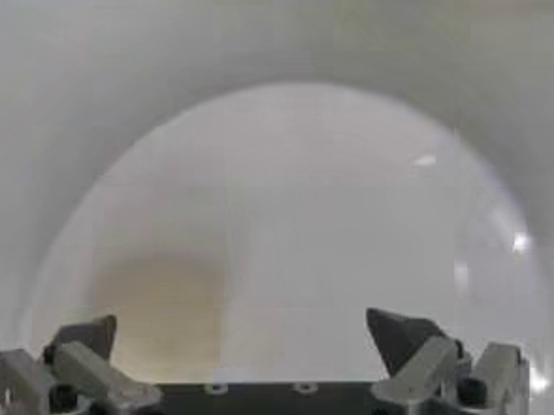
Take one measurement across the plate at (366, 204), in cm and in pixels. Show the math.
Physical span ≈ 27.1 cm
Opposite edges: (64, 228), (527, 242)
Span in pixels = √((527 − 64)² + (242 − 228)²) = 463 px
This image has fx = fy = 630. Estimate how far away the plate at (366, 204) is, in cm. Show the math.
Distance from the camera = focal length × physical span / span in pixels = 630 × 27.1 / 463 = 36.9 cm
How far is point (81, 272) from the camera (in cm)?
33.1
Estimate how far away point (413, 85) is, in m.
0.384
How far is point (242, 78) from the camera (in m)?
0.365
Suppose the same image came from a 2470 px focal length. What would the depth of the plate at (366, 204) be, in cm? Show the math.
Distance from the camera = focal length × physical span / span in pixels = 2470 × 27.1 / 463 = 144.6 cm
